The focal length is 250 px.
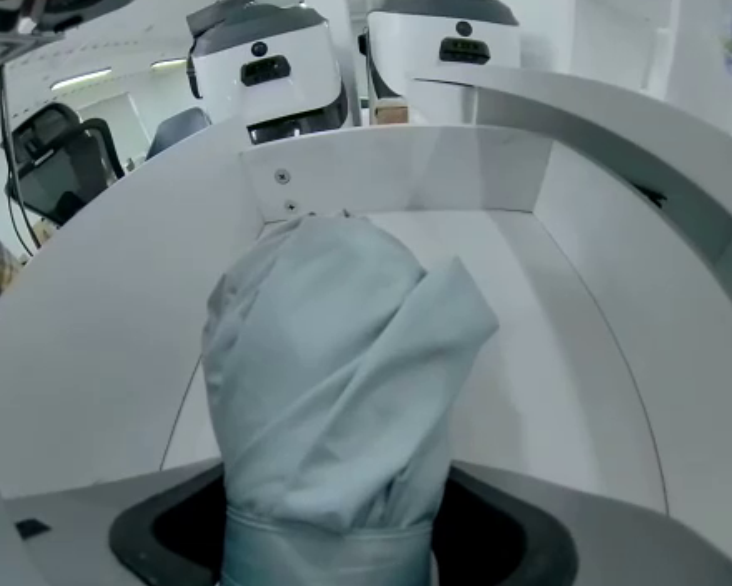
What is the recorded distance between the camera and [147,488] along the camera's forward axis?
4.6 cm

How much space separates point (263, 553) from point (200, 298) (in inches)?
6.06

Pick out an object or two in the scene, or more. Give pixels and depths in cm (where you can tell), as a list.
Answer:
- open drawer (589, 315)
- umbrella (331, 365): 6.8 cm

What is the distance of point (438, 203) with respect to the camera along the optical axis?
242 millimetres

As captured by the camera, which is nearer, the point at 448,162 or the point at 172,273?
the point at 172,273

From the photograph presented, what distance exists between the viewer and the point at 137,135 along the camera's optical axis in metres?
2.535

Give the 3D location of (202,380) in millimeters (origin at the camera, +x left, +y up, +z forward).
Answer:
(103, -53, 132)

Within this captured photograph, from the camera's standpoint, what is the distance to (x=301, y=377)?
6.7cm

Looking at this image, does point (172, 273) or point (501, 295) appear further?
point (501, 295)

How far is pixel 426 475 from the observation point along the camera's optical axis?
64mm

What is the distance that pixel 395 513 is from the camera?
0.057 m

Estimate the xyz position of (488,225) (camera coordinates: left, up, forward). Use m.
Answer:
(-0.114, 0.065, 0.226)

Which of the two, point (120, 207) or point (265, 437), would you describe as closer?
point (265, 437)

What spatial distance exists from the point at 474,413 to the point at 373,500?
0.079m

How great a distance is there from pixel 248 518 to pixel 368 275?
0.088 metres

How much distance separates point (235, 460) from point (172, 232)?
5.42 inches

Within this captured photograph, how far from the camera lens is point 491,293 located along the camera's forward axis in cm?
16.9

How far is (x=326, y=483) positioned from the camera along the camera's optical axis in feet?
0.181
